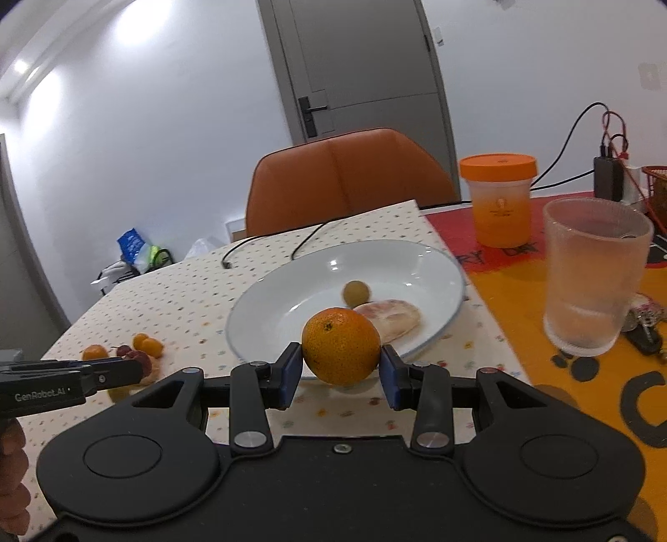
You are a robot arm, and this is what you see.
(1) In this picture, how far from the camera is the orange-lidded cup in cm? Tell me briefly.
Solution: Maybe 30.4cm.
(2) Which is closest to the camera between the white plate and the orange at [339, 339]? Tell me briefly.
Solution: It's the orange.
(3) how wide the orange at [339, 339] is in cm? Tell me briefly.
Solution: Close to 3.4cm.
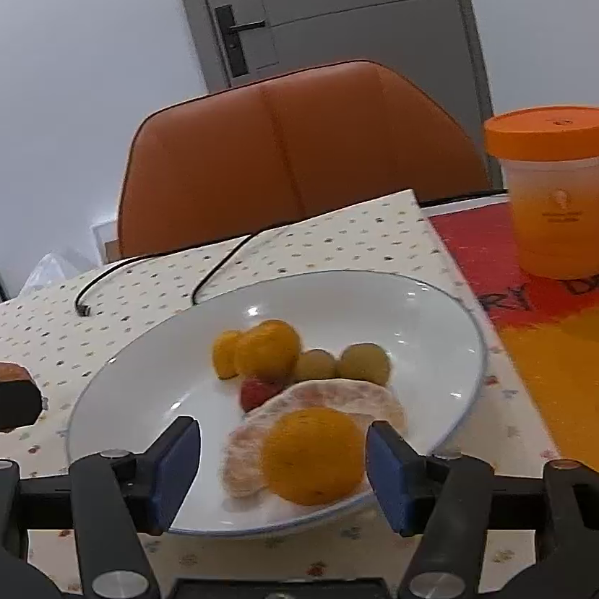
(4) In this picture, how far from the camera is the orange at [270, 347] in cm? Tell me briefly.
Solution: Maybe 28.0cm.
